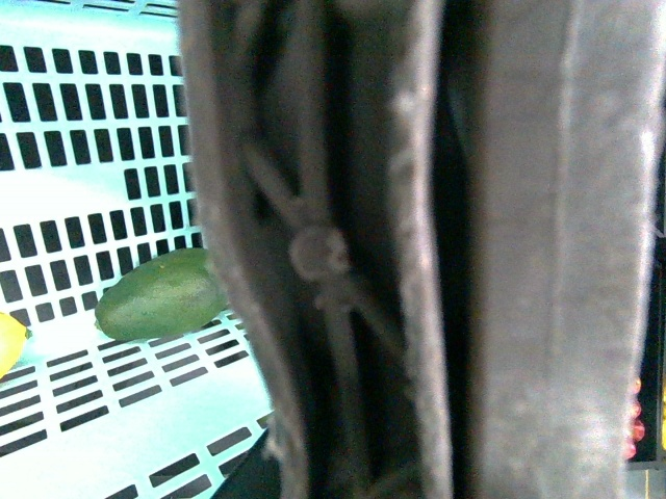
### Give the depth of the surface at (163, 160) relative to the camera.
28.9 cm

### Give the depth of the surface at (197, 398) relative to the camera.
24.0 cm

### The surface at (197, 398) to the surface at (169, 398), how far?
1.6 cm

